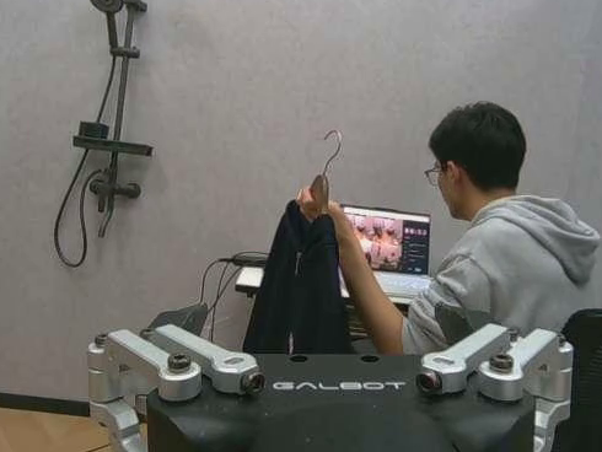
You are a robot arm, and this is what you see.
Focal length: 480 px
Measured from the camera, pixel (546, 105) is 1.90 m away.
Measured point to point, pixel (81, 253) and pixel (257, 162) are 0.79 m apart.
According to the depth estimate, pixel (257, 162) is 1.90 m from the camera.
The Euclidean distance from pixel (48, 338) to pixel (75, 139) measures 0.82 m.
